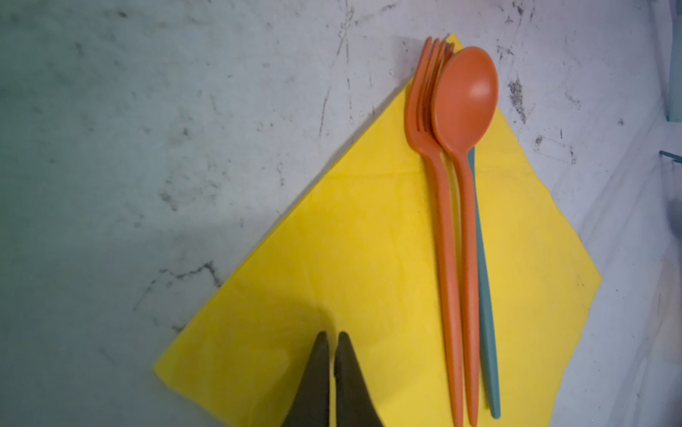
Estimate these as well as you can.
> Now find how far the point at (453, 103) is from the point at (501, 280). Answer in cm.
9.8 cm
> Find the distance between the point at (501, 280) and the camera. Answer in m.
0.140 m
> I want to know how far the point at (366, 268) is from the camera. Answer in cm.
10.5 cm
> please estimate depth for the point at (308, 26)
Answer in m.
0.104 m
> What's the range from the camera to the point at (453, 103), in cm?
11.5 cm
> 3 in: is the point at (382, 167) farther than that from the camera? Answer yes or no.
yes
